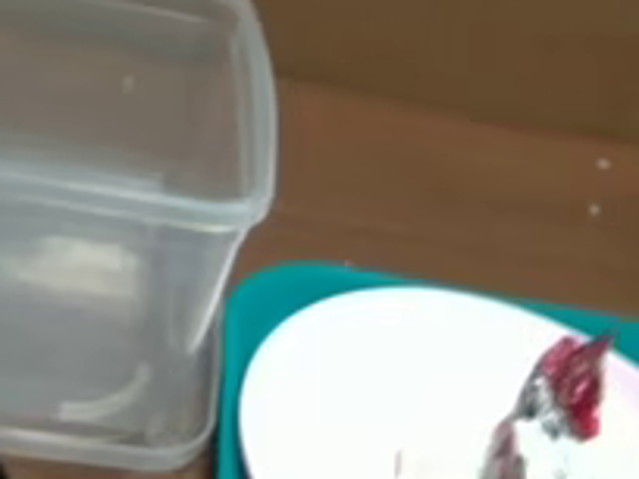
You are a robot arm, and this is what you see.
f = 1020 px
> Does pixel [211, 158] fall at a range of less than 20 cm from the camera? Answer yes or no.
no
> Is distance camera to pixel [490, 292] smaller than 80 cm? Answer yes or no.
yes
> I need to know: is pixel [264, 245] over 92 cm from the camera? Answer yes or no.
no
> How far from the camera would you say pixel [36, 471] is (cm)?
That's 31.7 cm.
> distance camera pixel [158, 64]
(in cm)
I'd say 42.6 cm.
